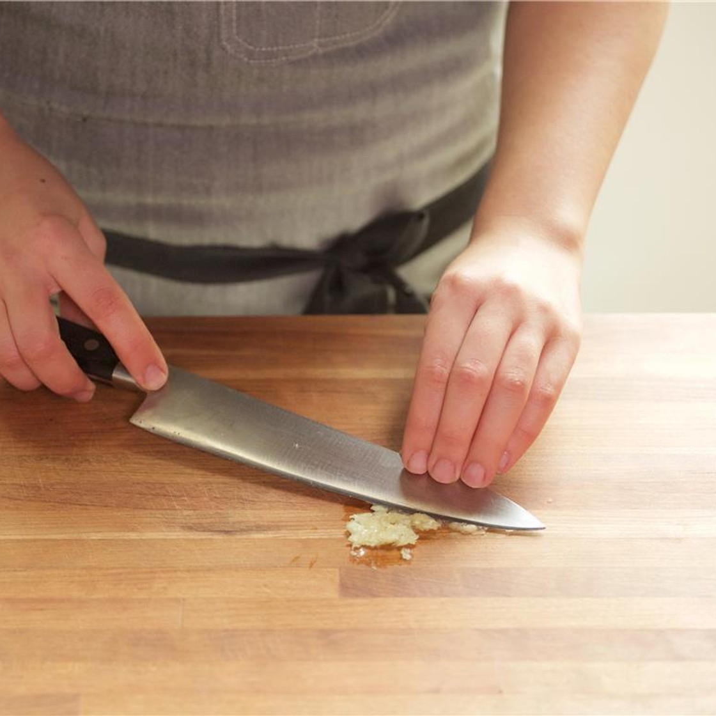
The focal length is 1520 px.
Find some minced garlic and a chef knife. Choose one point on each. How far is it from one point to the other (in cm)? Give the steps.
Minced garlic: pixel (396, 530), depth ≈ 78.2 cm
Chef knife: pixel (287, 440), depth ≈ 82.1 cm
Difference across the image ≈ 7.0 cm
Depth difference = 82.1 − 78.2 = 3.9 cm
Distance = √(difference across the image² + depth difference²) = √(7.0² + 3.9²) = 8.0 cm
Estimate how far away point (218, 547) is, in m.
0.776
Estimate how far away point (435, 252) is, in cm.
102.7
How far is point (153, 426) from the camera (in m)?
0.834
